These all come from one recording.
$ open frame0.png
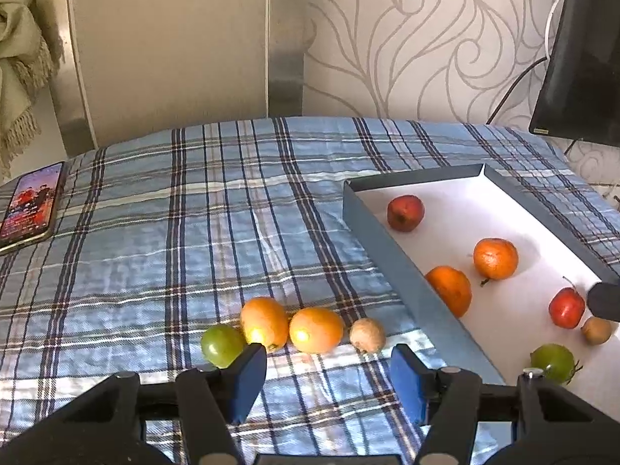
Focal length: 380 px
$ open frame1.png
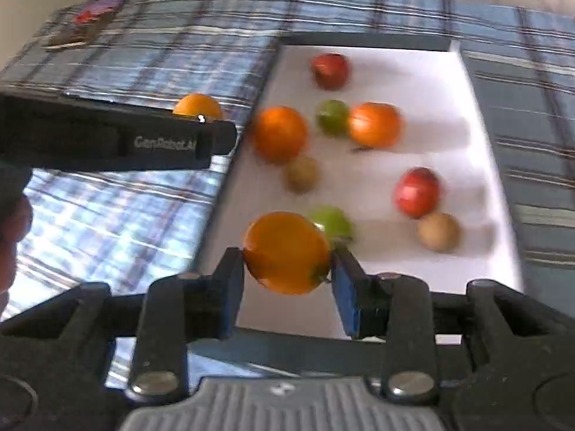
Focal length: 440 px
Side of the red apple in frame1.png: right.
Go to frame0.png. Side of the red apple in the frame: right.
